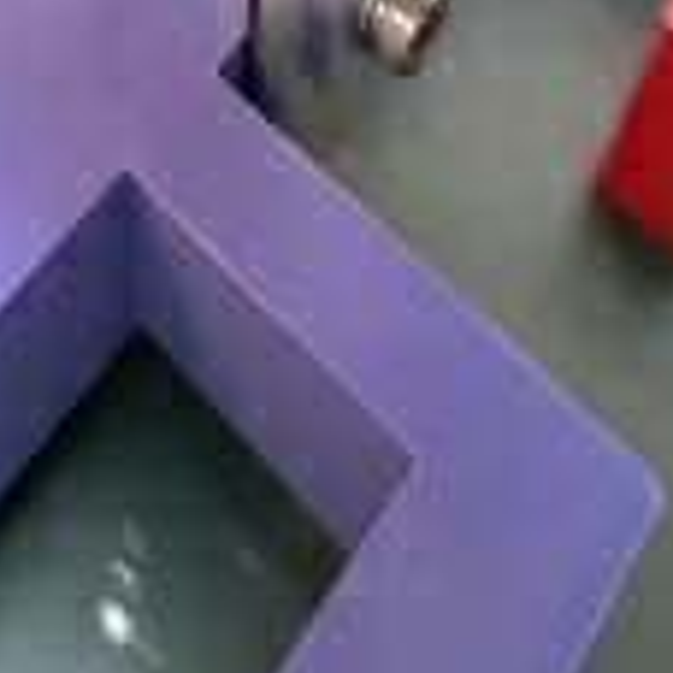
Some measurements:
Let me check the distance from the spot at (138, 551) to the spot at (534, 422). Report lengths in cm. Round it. 6 cm
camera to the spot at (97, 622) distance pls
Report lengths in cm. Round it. 13 cm
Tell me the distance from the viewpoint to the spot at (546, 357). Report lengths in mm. 155 mm
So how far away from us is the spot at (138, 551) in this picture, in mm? 134 mm
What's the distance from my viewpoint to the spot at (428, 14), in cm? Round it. 13 cm
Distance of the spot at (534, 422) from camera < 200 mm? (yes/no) Yes
